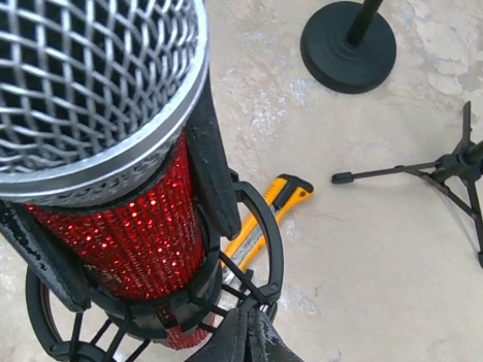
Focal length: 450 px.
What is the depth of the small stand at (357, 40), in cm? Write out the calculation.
Actual size ≈ 10.8 cm
Endpoints: (300, 42), (394, 39)
Size in the image = √((394 − 300)² + (42 − 39)²) = 94 px
Depth = focal length × actual size ÷ size in the image = 450 × 10.8 ÷ 94 = 51.7 cm
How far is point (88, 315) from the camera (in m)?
0.428
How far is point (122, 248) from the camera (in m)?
0.105
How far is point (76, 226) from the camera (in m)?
0.092
